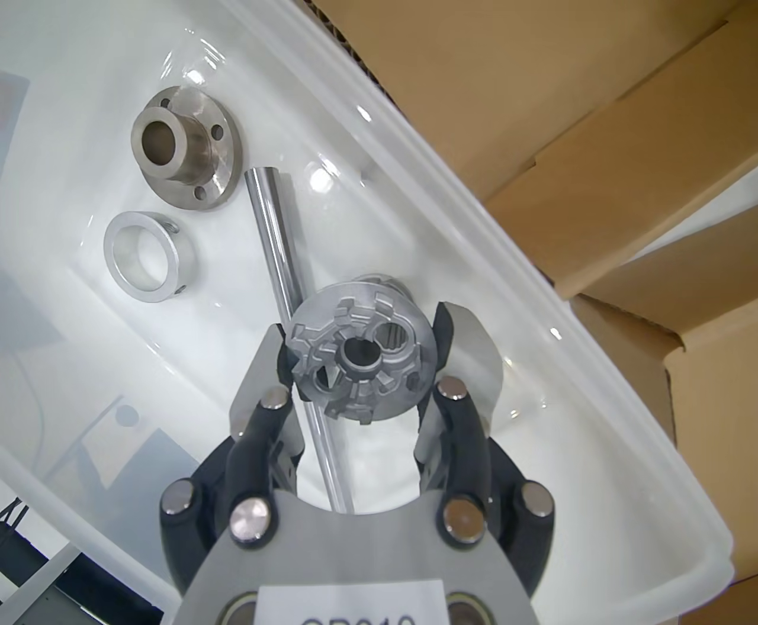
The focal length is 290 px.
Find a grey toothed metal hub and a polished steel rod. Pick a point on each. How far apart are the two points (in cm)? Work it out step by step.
Grey toothed metal hub: at (355, 332), depth ≈ 10.8 cm
Polished steel rod: at (277, 235), depth ≈ 14.4 cm
Gap in the image plane ≈ 6.2 cm
Depth gap = 14.4 − 10.8 = 3.6 cm
Total distance = √(gap in the image plane² + depth gap²) = √(6.2² + 3.6²) = 7.2 cm
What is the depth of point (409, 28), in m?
0.117
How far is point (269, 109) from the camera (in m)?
0.135
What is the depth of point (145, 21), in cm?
12.9
